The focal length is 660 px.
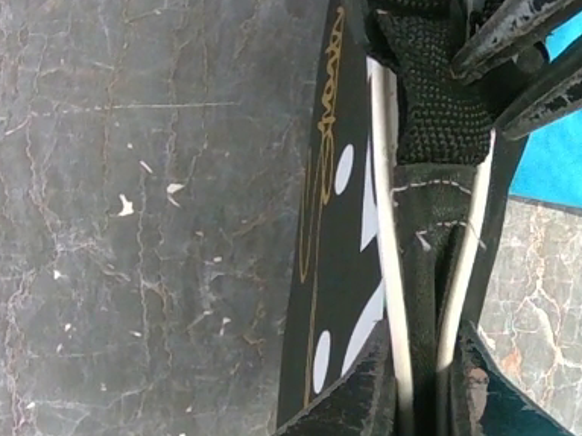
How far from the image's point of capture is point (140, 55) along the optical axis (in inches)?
14.33

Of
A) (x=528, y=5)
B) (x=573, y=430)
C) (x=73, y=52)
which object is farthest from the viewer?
(x=73, y=52)

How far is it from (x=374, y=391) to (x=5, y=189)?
303 millimetres

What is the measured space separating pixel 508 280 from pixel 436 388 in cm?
26.4

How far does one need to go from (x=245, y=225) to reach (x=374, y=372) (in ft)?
0.818

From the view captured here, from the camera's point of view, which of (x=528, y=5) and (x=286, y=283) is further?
(x=286, y=283)

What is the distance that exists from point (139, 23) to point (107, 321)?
15.2 centimetres

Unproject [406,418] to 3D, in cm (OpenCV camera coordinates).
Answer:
(1.5, 2.7, 8.6)

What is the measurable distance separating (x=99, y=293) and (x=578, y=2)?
0.993 ft

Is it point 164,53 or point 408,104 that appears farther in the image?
point 164,53

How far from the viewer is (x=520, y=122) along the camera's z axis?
4.19 inches

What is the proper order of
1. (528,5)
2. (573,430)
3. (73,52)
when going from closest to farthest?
(528,5) → (573,430) → (73,52)

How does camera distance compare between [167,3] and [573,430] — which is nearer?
[573,430]

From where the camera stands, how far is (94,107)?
362 millimetres

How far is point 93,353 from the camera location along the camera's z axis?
0.347 m

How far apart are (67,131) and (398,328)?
29.1 centimetres

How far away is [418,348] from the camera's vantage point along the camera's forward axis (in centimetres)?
10.6

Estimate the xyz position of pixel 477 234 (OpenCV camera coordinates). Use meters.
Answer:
(0.032, 0.003, 0.111)

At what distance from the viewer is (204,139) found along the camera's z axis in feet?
1.174

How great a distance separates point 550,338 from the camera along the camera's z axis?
338 mm

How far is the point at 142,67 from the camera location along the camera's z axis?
0.363 meters

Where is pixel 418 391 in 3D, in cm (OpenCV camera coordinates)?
(1.9, 2.6, 9.7)

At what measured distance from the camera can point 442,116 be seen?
0.339ft
